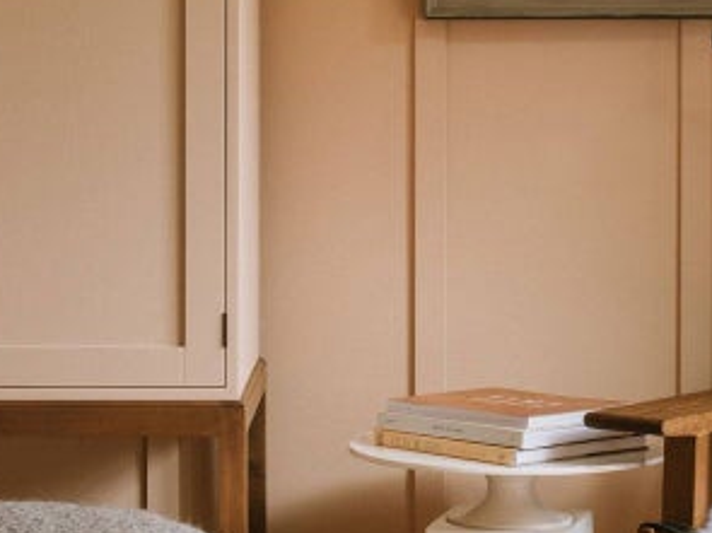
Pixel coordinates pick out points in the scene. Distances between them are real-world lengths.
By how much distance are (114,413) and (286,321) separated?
0.53m

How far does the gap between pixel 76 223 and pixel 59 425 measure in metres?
0.31

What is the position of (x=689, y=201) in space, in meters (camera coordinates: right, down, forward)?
(0.58, -0.11, 3.49)

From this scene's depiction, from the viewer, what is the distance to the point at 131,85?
3117 mm

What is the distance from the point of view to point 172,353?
3140mm

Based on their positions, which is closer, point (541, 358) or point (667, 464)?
point (667, 464)

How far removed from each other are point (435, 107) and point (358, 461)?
2.12 ft

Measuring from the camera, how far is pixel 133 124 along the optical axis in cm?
312

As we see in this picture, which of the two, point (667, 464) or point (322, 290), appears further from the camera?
point (322, 290)

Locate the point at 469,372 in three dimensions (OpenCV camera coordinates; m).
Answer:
(0.20, 0.19, 3.58)

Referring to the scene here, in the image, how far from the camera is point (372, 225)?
140 inches

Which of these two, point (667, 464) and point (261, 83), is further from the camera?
point (261, 83)

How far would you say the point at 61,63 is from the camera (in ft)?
10.2

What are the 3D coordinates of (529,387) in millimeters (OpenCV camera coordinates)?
(309, 215, 3566)

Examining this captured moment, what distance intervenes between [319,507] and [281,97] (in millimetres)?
733

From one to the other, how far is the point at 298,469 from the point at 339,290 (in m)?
0.33

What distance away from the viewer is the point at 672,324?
3.52 metres

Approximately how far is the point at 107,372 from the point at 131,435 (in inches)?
8.0

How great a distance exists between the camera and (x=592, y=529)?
11.2ft

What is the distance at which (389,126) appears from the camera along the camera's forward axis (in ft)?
11.7

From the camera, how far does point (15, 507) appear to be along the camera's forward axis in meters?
1.67
